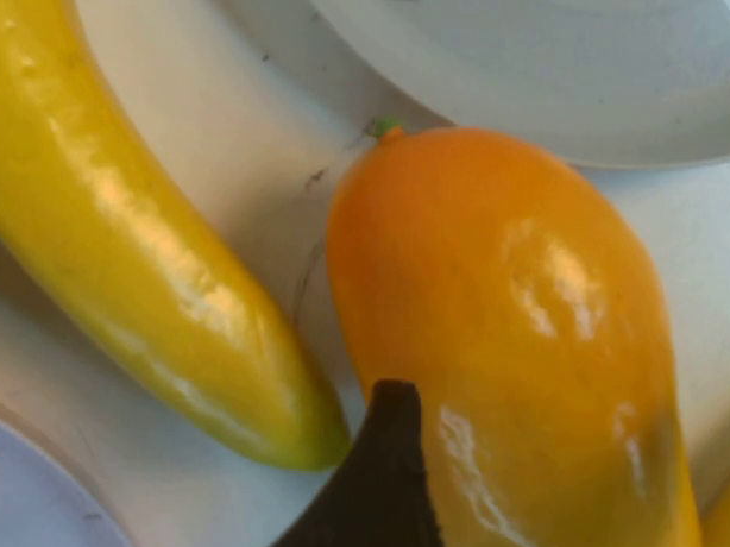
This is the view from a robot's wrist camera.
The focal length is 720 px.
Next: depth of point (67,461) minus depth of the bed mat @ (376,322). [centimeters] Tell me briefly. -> The camera can't see the bed mat from here.
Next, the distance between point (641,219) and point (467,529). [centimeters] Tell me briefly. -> Estimated: 9.4 centimetres.
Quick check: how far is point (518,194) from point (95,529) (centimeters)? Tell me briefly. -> It comes to 14.3 centimetres.
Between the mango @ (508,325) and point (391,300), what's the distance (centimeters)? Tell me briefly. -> Estimated: 2.1 centimetres.
